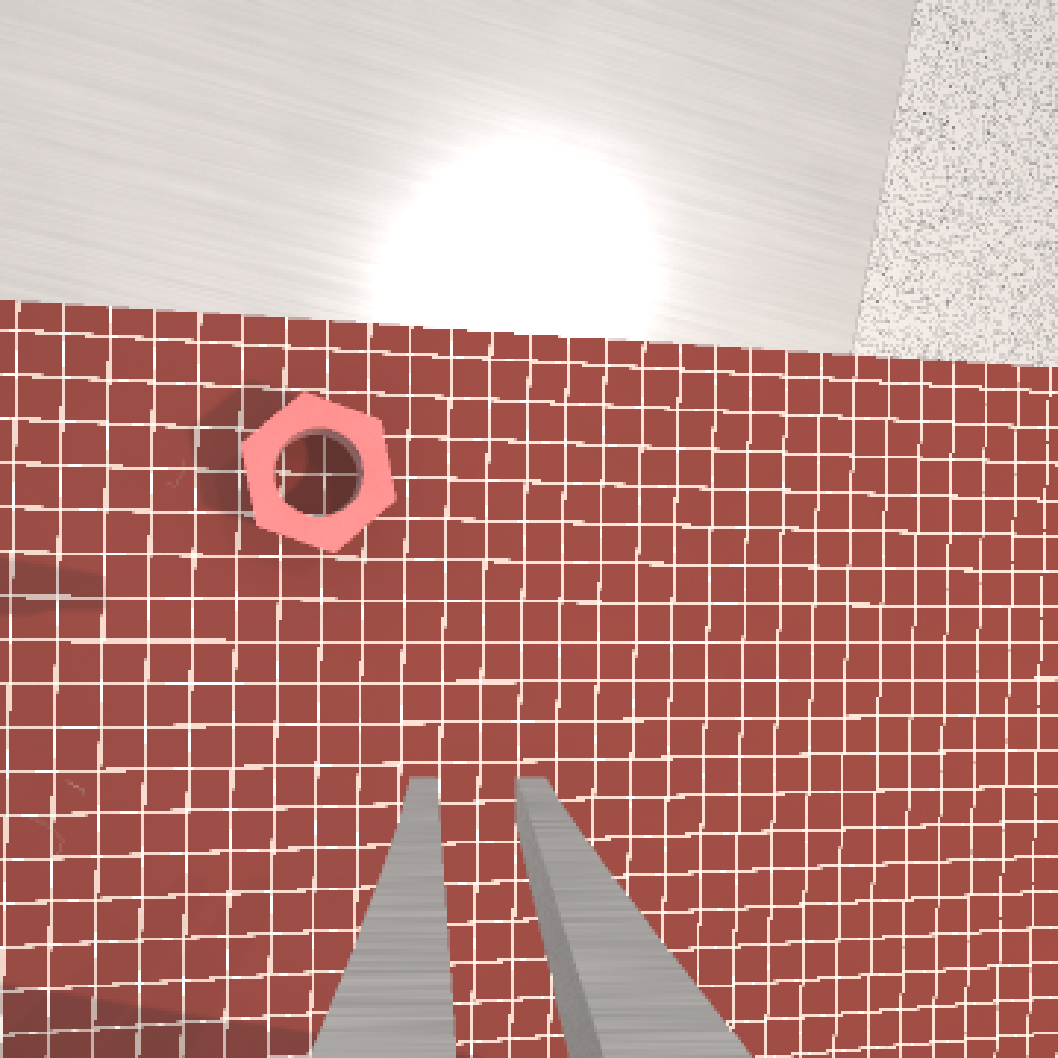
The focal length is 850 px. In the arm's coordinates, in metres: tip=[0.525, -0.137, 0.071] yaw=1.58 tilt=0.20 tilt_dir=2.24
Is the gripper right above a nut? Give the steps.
Nut: at (354, 433)
Spot straight below the gripper: (389, 675)
Error right in the image ≈ -0.011 m
Error up in the image ≈ 0.070 m
Image right, in the arm's axes = (cos(yaw), sin(yaw)) = (cos(1.58), sin(1.58)) = (-0.009, 1.000)
Image up, in the arm's axes = (-sin(yaw), cos(yaw)) = (-1.000, -0.009)
Move = error right · image right + error up · image up = -0.011 · (-0.009, 1.000) + 0.070 · (-1.000, -0.009) = (-0.070, -0.012) m
Goal = tip + move = (0.525, -0.137) + (-0.070, -0.012) = (0.455, -0.149) m
Distance to move = √((-0.070)² + (-0.012)²) = 0.071 m
Lined up (within 0.02 m)? 0.071 ≥ 0.02, so no
